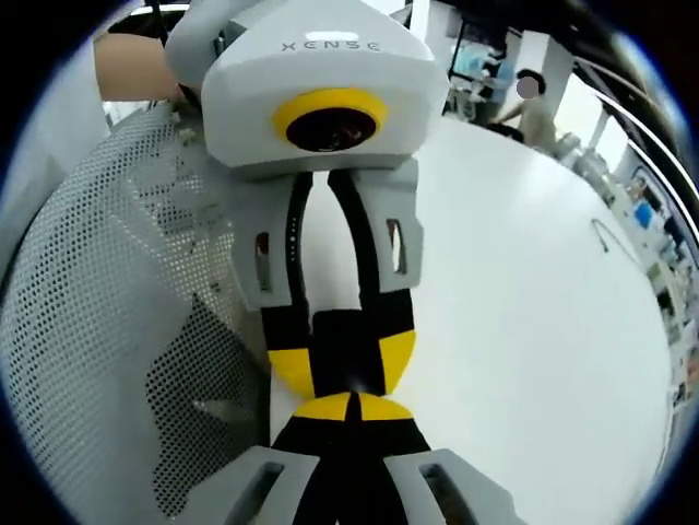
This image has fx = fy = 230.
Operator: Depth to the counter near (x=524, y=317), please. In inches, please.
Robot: roughly 6.9 inches
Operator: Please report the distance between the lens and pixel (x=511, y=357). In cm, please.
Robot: roughly 15.3 centimetres
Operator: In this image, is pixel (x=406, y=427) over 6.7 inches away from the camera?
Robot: no
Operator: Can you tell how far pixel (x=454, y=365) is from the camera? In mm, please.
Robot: roughly 150 millimetres
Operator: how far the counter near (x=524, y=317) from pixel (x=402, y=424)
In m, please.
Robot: roughly 0.182 metres
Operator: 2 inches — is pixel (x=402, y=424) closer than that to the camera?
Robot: no
